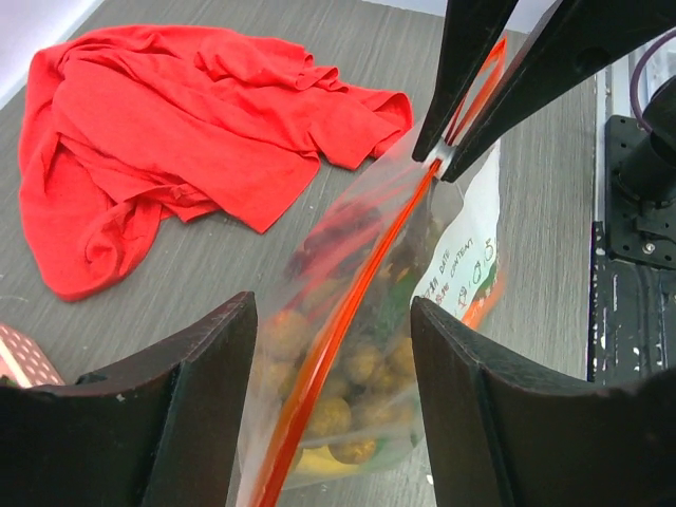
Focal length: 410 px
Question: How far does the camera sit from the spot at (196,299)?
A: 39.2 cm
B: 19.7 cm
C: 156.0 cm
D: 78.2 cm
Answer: A

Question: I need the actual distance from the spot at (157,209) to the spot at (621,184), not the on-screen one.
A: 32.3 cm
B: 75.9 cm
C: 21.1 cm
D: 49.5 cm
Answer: D

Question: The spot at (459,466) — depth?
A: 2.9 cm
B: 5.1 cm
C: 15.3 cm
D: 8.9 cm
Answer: D

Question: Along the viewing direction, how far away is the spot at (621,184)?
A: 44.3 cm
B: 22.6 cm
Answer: A

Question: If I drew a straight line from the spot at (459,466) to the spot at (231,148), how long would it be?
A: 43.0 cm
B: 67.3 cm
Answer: A

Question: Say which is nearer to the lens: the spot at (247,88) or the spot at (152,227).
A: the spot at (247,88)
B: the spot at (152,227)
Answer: B

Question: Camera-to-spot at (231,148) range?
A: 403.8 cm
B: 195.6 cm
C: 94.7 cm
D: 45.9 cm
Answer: D

